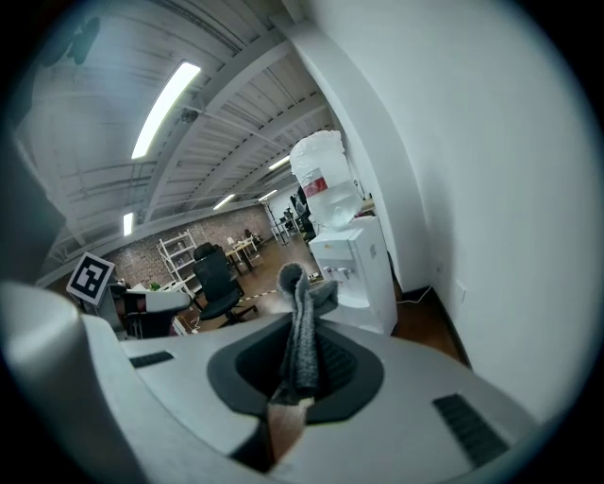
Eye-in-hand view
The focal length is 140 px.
<question>Give me the range from the camera to point <214, 264>. Give it in centimetres. Leave out the unit.</question>
<answer>165.0</answer>
<question>Tell me the distance between point <369, 222> and point <418, 242>. Give it in centimetres. Leave out the unit.</question>
<answer>54.4</answer>
<question>Please identify which of point <243, 135> and point <413, 126> is nearest the camera.</question>
<answer>point <413, 126></answer>
<question>How far away from the viewer does point <205, 253> sit, in centimetres? Leave out the unit.</question>
<answer>172.4</answer>
<question>Compute the depth of point <369, 222> in camera coordinates. Give it in centimetres. Leave out the unit.</question>
<answer>64.4</answer>
<question>Could you check if point <358, 293> is closer to the camera than 30 centimetres?</question>
<answer>nope</answer>
